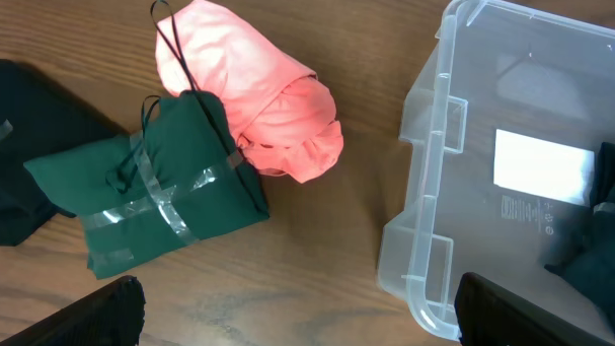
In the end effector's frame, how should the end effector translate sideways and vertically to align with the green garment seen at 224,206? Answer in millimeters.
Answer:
To center the green garment seen at 224,206 on the tool axis, the gripper moves 64 mm to the left and 90 mm down.
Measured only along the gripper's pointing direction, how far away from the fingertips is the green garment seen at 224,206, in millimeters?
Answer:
193 mm along the approach axis.
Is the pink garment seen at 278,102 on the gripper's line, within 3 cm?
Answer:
yes
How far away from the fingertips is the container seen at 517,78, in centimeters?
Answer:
The fingertips are 37.5 cm from the container seen at 517,78.
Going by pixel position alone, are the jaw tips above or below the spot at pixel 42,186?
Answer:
The jaw tips appear below the spot at pixel 42,186 in the picture.
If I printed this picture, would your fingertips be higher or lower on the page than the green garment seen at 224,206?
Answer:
The fingertips are lower in the picture.
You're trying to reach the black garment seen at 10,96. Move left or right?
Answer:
My answer: left.
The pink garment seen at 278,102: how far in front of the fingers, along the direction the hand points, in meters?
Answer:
The pink garment seen at 278,102: 0.253 m.
